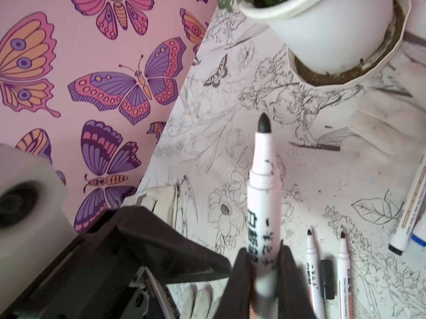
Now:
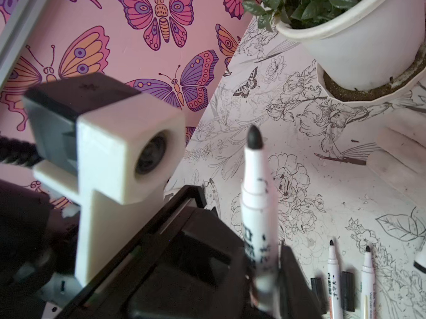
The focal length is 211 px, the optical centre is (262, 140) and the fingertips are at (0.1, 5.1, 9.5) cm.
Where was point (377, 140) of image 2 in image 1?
[350, 124]
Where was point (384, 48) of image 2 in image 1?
[353, 28]
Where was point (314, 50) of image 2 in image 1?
[281, 32]
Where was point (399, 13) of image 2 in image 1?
out of view
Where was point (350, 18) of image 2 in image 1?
out of view
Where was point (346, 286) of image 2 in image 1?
[325, 275]
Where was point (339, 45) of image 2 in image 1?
[306, 25]
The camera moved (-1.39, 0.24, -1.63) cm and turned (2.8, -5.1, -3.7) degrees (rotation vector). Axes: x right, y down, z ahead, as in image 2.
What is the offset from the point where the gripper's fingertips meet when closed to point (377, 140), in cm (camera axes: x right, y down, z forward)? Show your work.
In image 1: (350, 124)
Lens distortion: small
Without the rotation = (350, 124) rotated by (-2.8, 5.1, 3.7) degrees = (373, 140)
Disparity in x = 373 - 377 = -4 px, too small to triangulate
Estimated depth ≈ 26.6 cm
Right of the camera = (x - centre x) * depth / focal length = (377 - 262) * 26.6 / 211 = 14.5 cm
Down from the camera = (y - centre y) * depth / focal length = (140 - 140) * 26.6 / 211 = 0.0 cm
Offset = (right, down, depth) - fingertips = (14.5, 0.0, 26.6) - (0.1, 5.1, 9.5) = (14.4, -5.1, 17.1) cm
Between the fingers? no
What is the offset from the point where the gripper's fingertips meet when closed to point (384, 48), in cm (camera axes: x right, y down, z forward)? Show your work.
In image 1: (353, 28)
Lens distortion: small
Without the rotation = (353, 28) rotated by (-2.8, 5.1, 3.7) degrees = (381, 43)
Disparity in y = 43 - 48 = -5 px, too small to triangulate
Estimated depth ≈ 23.6 cm
Right of the camera ≈ 13.8 cm
Down from the camera ≈ -9.6 cm
Offset = (right, down, depth) - fingertips = (13.8, -9.6, 23.6) - (0.1, 5.1, 9.5) = (13.7, -14.7, 14.1) cm
Between the fingers? no
